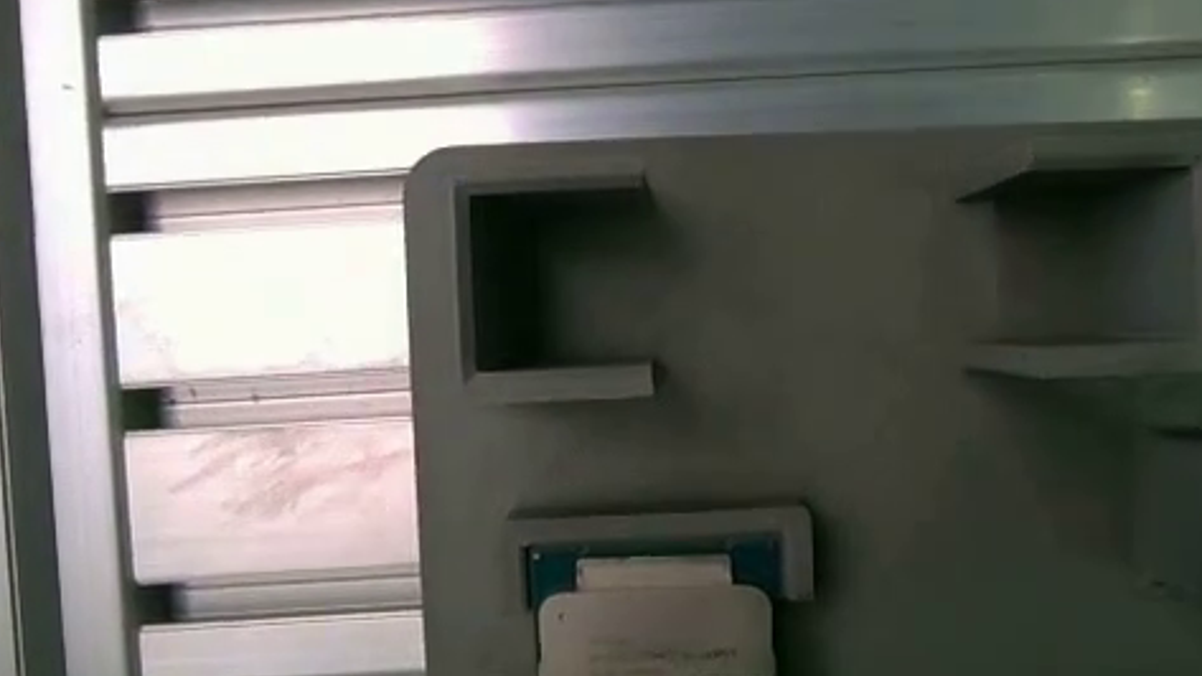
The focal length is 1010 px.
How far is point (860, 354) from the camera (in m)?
0.20
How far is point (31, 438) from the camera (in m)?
0.20
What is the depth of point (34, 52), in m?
0.20
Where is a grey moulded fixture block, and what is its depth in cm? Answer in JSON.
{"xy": [1104, 273], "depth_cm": 19.1}
